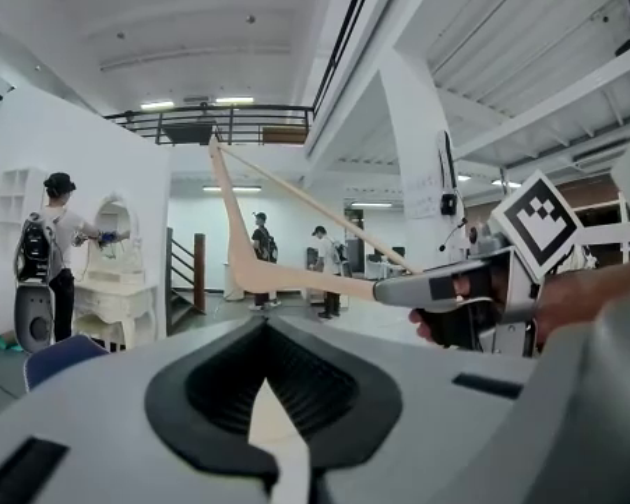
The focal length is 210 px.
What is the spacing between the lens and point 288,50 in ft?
13.22

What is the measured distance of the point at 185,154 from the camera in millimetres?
2943

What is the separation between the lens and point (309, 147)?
10.419ft

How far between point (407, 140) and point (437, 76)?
1212mm

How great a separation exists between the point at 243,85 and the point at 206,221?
467.8cm

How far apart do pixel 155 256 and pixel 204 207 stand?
117.85 inches

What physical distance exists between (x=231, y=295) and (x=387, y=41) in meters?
4.42

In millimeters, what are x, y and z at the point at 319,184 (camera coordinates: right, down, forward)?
(135, -1600, 4934)

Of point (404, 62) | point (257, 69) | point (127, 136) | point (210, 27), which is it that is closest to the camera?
point (404, 62)

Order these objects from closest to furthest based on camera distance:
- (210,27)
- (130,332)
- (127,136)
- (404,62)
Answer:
(404,62)
(130,332)
(127,136)
(210,27)

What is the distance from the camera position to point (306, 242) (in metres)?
4.83

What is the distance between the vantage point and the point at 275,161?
344.3 centimetres

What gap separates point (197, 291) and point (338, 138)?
306.5 cm

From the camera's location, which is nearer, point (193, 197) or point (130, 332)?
point (130, 332)

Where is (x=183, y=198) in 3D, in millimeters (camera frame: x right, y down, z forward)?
(-2914, -1144, 3999)

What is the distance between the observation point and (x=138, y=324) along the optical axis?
146.2 cm

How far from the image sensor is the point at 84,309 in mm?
1078

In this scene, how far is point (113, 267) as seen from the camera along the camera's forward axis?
1.40 meters

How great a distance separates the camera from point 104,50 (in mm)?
1988

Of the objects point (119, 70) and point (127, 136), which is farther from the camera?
point (119, 70)

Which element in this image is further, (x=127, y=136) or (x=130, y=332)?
(x=127, y=136)

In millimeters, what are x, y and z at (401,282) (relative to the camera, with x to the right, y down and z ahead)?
(82, 30, 203)

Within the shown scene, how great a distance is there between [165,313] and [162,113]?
3658 mm
